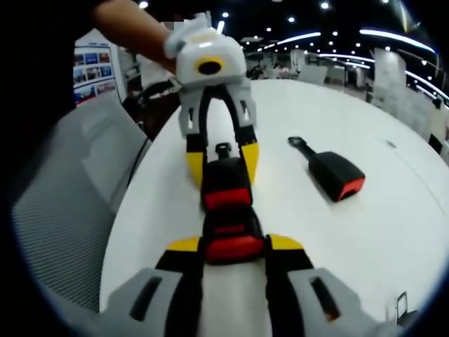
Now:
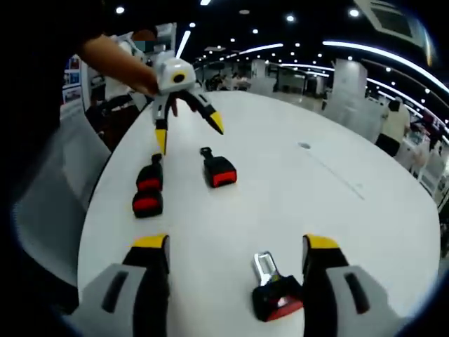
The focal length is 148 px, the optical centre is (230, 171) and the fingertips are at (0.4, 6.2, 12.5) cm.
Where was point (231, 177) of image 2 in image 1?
[356, 187]
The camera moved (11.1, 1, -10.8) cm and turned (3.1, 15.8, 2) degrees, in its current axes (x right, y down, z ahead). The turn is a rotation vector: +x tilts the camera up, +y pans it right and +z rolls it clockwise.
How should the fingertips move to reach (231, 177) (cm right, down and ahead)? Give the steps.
In image 1: (356, 187)
Lens distortion: too large to triangulate
Estimated depth ≈ 26.8 cm
Right of the camera = (x - centre x) · depth / focal length = (231 - 230) · 26.8 / 148 = 0.2 cm
Down from the camera = (y - centre y) · depth / focal length = (177 - 171) · 26.8 / 148 = 1.1 cm
Offset = (right, down, depth) - fingertips = (0.2, 1.1, 26.8) - (0.4, 6.2, 12.5) = (-0.2, -5.1, 14.3) cm
Would closing now pinch that exact spot? no
